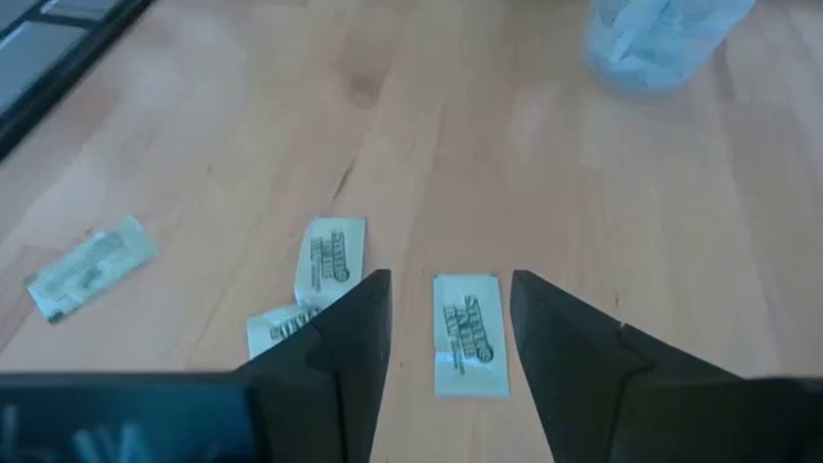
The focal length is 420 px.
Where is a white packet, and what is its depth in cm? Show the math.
Pixel: (470, 336)
Edges: (469, 275), (472, 397)
Size in the image = sqrt((472 - 469)^2 + (397 - 275)^2) = 122 px
Real size ≈ 6.2 cm
Distance = focal length * real size / size in the image = 420 * 6.2 / 122 = 21.3 cm
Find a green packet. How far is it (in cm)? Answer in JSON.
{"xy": [118, 250], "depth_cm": 23.9}
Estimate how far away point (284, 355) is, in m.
0.062
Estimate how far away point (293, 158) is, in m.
0.273
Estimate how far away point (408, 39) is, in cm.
33.8
